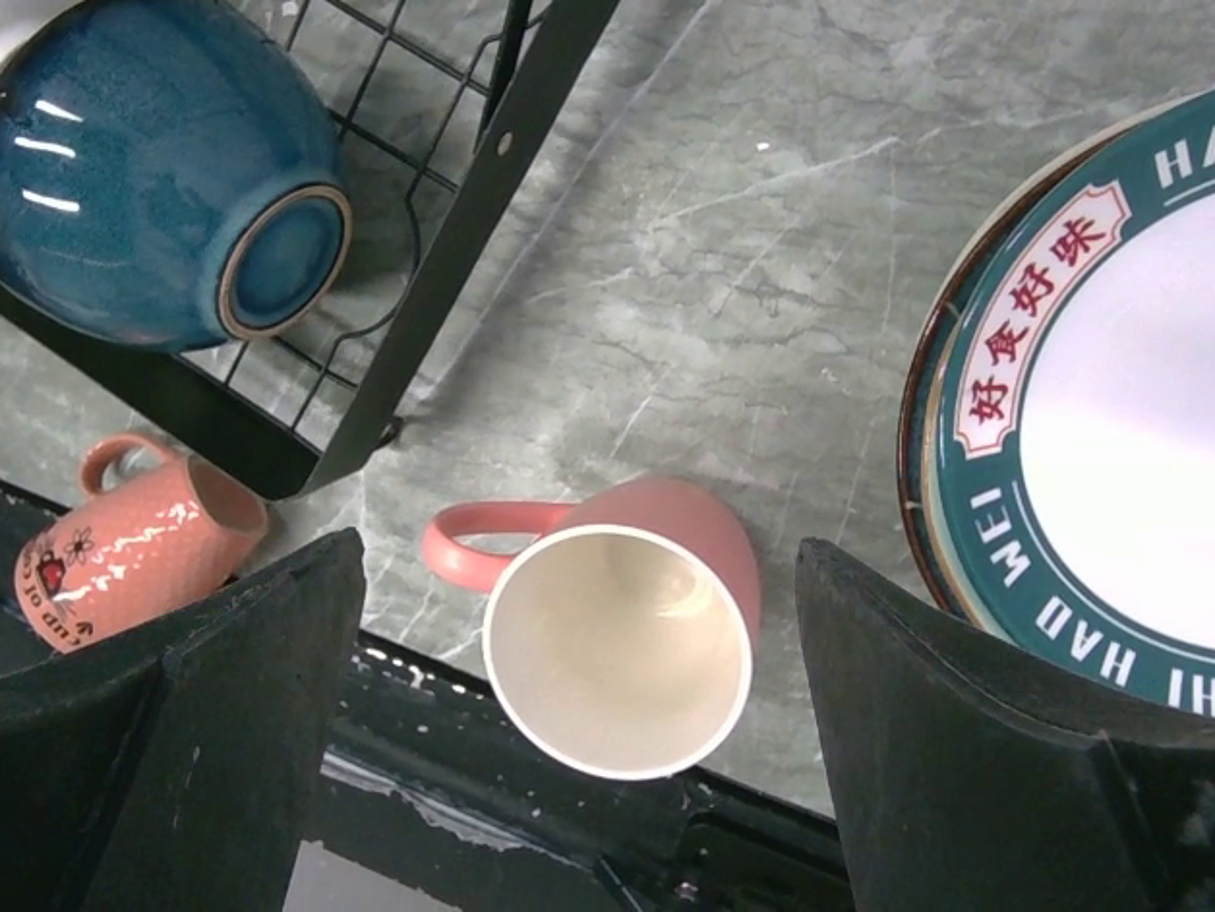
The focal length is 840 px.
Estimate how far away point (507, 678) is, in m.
0.262
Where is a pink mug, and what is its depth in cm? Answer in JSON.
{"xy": [623, 610], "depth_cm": 31.8}
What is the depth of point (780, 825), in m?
0.361
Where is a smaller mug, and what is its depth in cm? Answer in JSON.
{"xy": [149, 545], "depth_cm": 34.3}
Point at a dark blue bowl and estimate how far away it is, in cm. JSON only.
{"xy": [155, 200], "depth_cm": 24.4}
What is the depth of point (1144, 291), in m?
0.253
